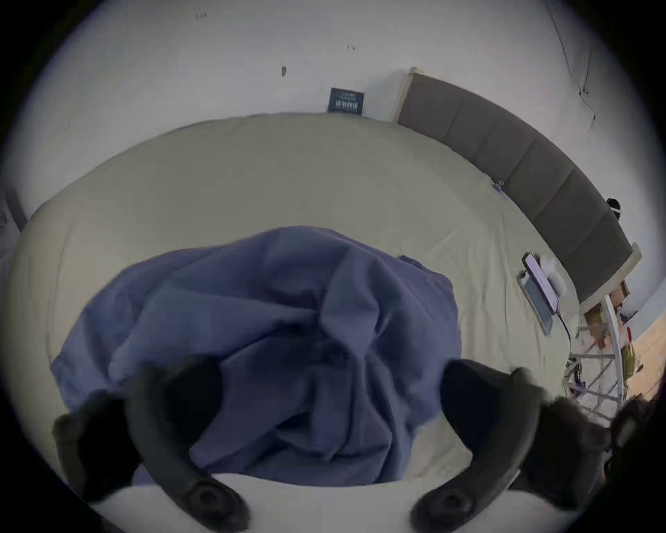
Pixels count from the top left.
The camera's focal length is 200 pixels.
Find the distance between the spot at (253, 156) and the camera. Give it in m. Use a full sentence. -> From where the picture was taken, the spot at (253, 156) is about 0.310 metres away.
What's the depth of the spot at (274, 169) in this frame in m? Use a full sentence. -> In camera coordinates, the spot at (274, 169) has a depth of 0.288 metres.
The spot at (494, 207) is how far from the camera in m? Use a full sentence. -> The depth of the spot at (494, 207) is 0.384 metres.
Find the distance between the spot at (416, 179) and the camera. Give it in m. Use a full sentence. -> In this image, the depth of the spot at (416, 179) is roughly 0.362 metres.
Find the distance between the spot at (429, 167) and the camera. Give it in m. Use a full sentence. -> The estimated depth of the spot at (429, 167) from the camera is 0.425 metres.
In this picture, how far from the camera is the spot at (447, 223) in m? Use a full sentence. -> From the lens, the spot at (447, 223) is about 0.290 metres away.
